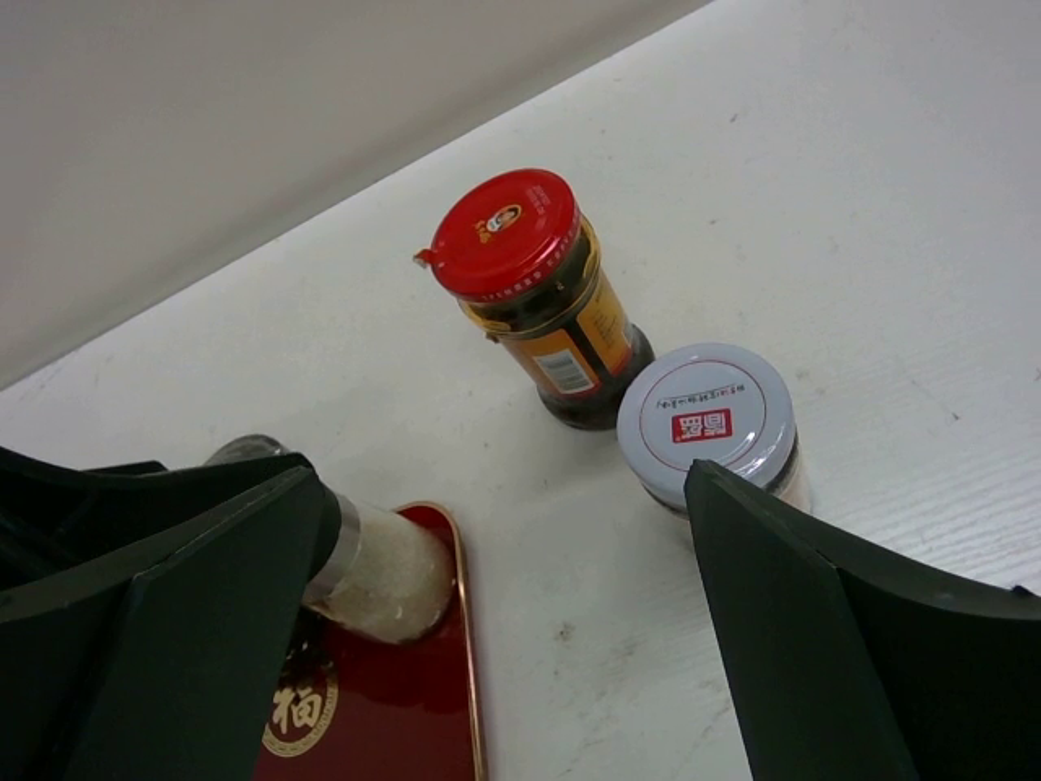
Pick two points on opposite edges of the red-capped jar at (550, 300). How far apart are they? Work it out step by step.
Real size ≈ 5.5 cm
Edges: (503, 342), (599, 257)
Size in the image = √((599 − 503)² + (342 − 257)²) = 128 px
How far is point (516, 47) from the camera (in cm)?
53.2
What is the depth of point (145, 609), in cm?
8.1
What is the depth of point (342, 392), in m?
0.457
